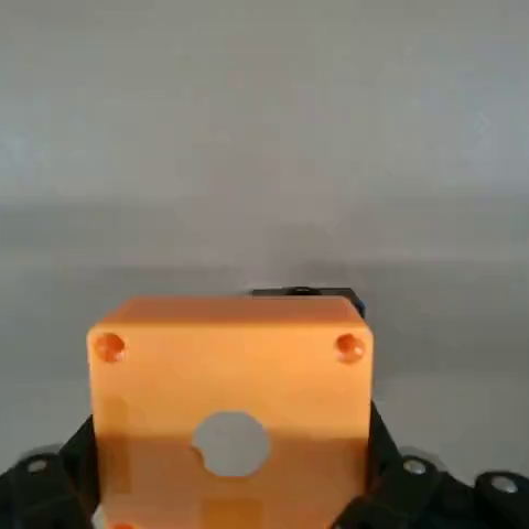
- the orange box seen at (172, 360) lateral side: left
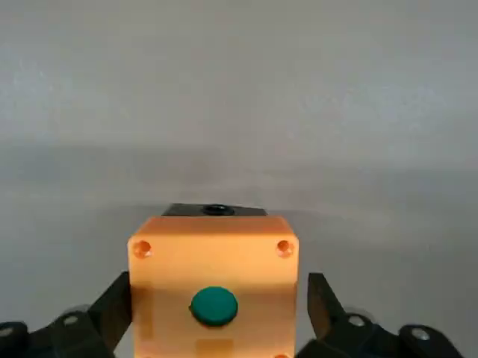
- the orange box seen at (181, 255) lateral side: left
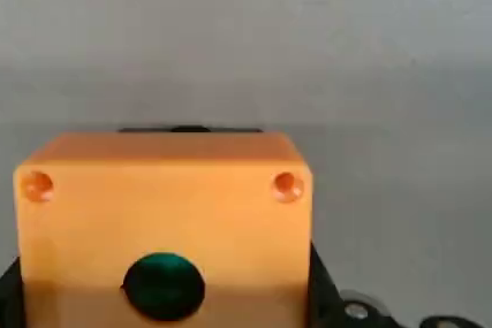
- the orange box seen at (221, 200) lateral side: right
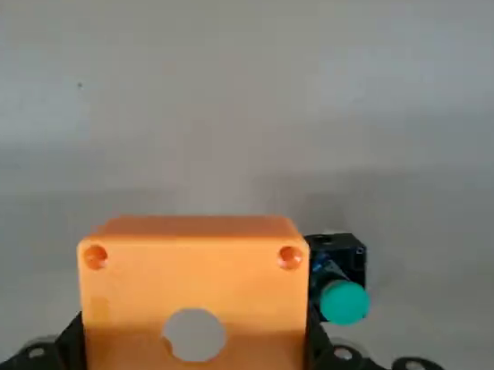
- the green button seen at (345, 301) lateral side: right
